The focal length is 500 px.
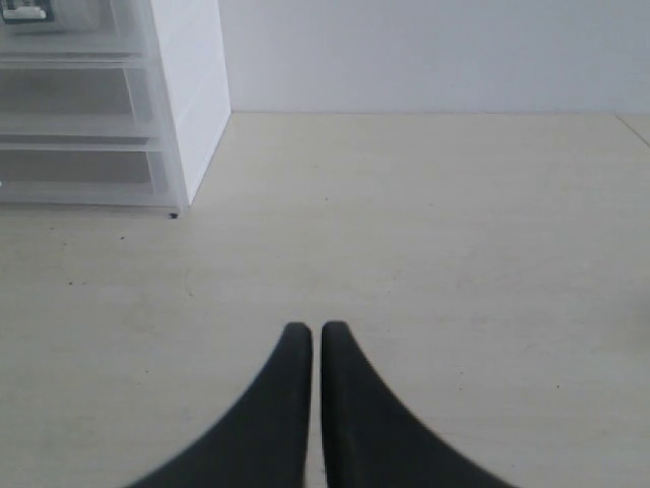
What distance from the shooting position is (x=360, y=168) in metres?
0.556

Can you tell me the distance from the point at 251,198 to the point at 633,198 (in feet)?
1.245

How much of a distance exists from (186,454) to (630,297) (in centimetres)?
40.8

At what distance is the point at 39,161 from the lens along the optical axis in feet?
1.509

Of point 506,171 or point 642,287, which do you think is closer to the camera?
point 642,287

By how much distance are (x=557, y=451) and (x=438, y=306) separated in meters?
0.123

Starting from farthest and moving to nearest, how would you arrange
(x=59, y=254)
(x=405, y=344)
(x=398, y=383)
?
(x=59, y=254) → (x=405, y=344) → (x=398, y=383)

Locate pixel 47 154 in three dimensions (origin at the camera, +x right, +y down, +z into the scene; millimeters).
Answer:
(-249, -63, 456)

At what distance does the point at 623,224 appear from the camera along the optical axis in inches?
18.30

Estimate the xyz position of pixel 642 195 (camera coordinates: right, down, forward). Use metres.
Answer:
(0.319, -0.028, 0.506)

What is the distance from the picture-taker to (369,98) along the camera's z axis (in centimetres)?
66.3

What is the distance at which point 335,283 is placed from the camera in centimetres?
40.0

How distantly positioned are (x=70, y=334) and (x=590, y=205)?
46.8cm

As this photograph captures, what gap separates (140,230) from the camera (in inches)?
18.13

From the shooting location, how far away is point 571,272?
1.343 feet

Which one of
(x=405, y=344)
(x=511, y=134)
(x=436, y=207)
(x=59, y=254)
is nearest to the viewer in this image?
(x=405, y=344)

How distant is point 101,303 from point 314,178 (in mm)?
247

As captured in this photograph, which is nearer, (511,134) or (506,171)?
(506,171)

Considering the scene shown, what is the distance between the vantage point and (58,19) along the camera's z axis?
38.8 cm

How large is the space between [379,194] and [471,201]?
91 millimetres

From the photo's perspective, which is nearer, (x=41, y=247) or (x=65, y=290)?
(x=65, y=290)

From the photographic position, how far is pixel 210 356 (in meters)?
0.341

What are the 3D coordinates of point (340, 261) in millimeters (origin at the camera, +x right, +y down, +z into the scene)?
(14, 32, 422)
